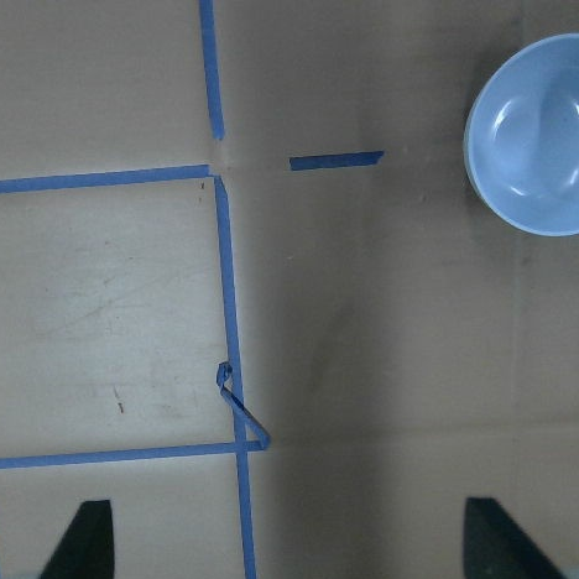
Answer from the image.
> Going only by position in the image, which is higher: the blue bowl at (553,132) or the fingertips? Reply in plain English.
The blue bowl at (553,132) is higher in the image.
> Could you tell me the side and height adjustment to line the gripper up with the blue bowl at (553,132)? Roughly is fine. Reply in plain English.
Go 22 cm right and 15 cm up.
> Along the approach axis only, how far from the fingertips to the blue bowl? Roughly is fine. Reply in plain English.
30 cm from the fingertips.
